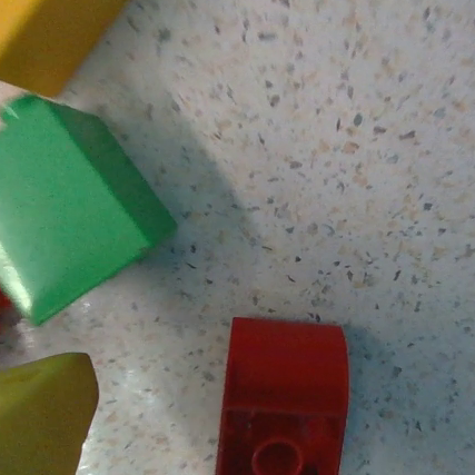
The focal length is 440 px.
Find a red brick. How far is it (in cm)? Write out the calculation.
Location: (286, 397)
Opposite edges: (224, 395), (347, 406)
Apparent span = sqrt((347 - 224)^2 + (406 - 395)^2) = 123 px
Real span: about 3.1 cm
Depth = focal length * real span / apparent span = 440 * 3.1 / 123 = 11.1 cm
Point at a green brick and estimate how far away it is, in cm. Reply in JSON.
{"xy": [45, 203], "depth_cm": 9.1}
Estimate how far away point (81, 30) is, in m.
0.108
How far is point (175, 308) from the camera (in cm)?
12.7
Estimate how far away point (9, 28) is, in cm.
8.8
